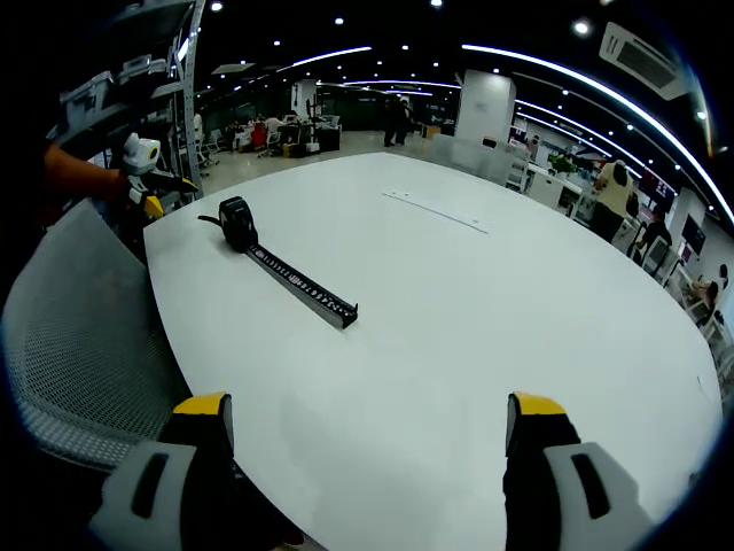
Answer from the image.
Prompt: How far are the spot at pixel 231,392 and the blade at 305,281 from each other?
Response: 17.0 centimetres

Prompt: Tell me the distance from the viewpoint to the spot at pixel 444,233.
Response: 48.1 centimetres

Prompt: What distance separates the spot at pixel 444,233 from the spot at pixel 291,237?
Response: 30.3 centimetres

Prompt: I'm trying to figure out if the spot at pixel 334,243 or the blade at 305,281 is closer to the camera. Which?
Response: the blade at 305,281

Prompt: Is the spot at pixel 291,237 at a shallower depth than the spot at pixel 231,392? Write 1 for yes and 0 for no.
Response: 0

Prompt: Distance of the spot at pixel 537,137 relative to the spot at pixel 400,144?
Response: 364.2 centimetres

